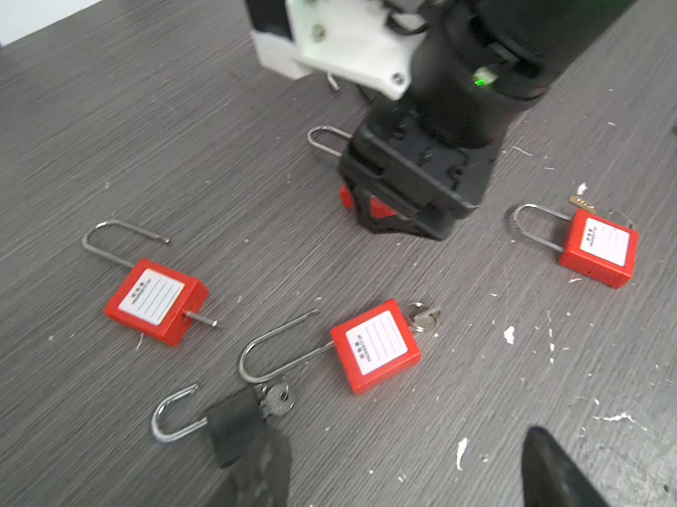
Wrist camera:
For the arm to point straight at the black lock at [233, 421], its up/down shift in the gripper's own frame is 4.6 inches down.
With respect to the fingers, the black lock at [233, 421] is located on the left.
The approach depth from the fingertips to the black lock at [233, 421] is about 4.1 inches.
